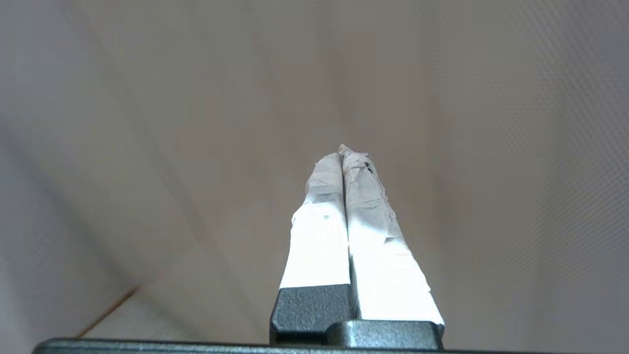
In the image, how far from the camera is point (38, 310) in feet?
3.279

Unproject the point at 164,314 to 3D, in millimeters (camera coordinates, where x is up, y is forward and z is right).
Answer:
(-474, 1092, -530)

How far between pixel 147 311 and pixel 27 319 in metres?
0.334

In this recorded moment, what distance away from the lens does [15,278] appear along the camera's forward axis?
94.0 cm

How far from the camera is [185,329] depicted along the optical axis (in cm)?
101.2

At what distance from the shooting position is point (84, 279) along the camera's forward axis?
1.093 m

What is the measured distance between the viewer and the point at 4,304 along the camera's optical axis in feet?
3.056

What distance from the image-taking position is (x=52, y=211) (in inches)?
38.81

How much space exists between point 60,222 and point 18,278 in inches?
7.35

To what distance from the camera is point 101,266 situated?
3.699ft

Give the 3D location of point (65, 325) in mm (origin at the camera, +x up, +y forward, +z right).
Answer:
(-497, 1060, -853)

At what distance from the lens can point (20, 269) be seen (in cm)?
94.8

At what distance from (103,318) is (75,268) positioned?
22.5cm

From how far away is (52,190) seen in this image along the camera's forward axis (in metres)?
0.974

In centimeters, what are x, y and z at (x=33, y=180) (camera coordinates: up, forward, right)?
(-0.3, 93.0, -84.4)
